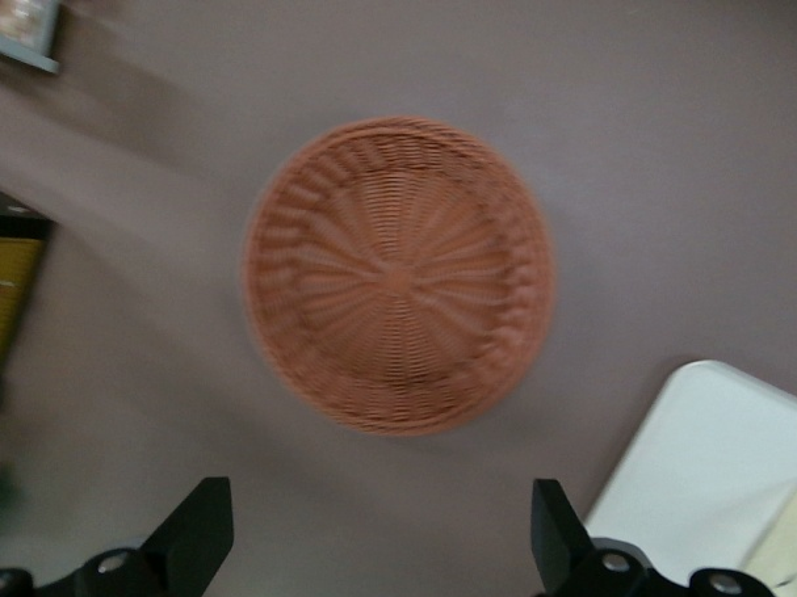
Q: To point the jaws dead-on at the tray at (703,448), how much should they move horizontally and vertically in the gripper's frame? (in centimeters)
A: 28.9 cm to the right, then 12.6 cm down
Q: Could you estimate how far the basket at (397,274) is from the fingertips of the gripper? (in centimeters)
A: Roughly 36.0 cm
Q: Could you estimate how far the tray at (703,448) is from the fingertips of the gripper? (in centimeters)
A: Roughly 44.6 cm
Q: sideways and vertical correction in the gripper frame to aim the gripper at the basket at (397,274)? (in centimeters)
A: 1.2 cm to the left, then 4.1 cm up
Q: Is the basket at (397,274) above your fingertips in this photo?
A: Yes
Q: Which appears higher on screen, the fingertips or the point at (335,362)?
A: The point at (335,362)
